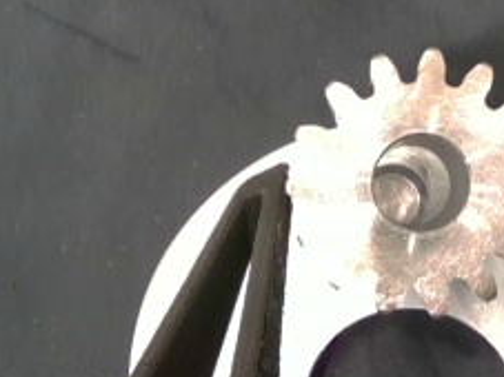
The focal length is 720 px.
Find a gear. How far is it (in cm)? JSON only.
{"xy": [425, 171], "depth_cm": 11.0}
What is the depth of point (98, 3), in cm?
17.1
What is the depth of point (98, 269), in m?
0.18
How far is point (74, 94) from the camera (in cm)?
17.4
